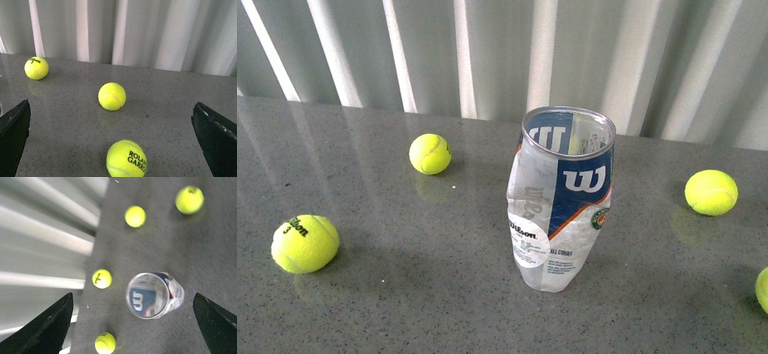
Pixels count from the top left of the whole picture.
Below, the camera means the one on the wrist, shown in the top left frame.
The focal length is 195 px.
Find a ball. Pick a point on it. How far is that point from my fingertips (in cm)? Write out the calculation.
Where the fingertips would meet: pixel (107, 106), depth ≈ 10.0 cm
Ball: pixel (126, 159), depth ≈ 29.9 cm
Forward = object depth − fingertip depth = 29.9 − 10.0 = 19.9 cm
Right of the fingertips ≈ 4.5 cm
Down from the fingertips ≈ 12.7 cm
Straight-line distance = √(forward² + right² + down²) = √(19.9² + 4.5² + 12.7²) = 24.0 cm
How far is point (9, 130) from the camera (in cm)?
7.8
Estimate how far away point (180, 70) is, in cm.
68.1
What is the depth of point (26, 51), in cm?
76.2
